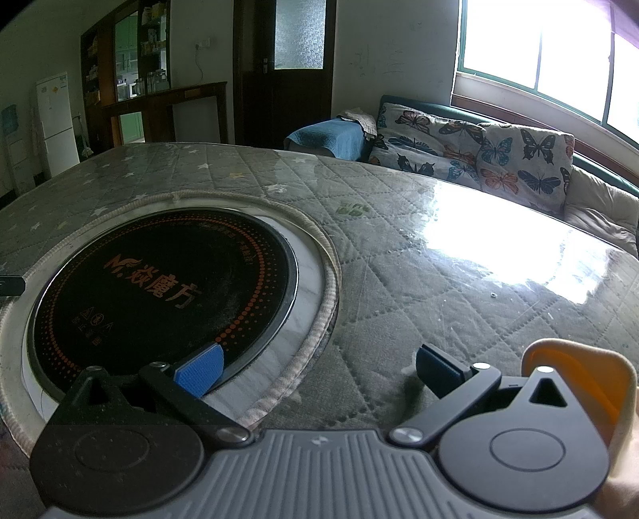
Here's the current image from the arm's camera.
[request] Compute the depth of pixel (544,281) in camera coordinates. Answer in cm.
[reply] I'd estimate 21.9 cm.
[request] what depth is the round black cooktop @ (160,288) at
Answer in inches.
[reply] It's roughly 7.9 in from the lens.
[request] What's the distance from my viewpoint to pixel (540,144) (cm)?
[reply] Maybe 114.2 cm.
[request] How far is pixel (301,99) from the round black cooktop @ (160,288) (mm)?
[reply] Straight line: 2314 mm.
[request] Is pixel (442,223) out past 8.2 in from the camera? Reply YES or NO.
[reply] YES
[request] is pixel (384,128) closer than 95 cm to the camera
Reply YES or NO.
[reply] NO
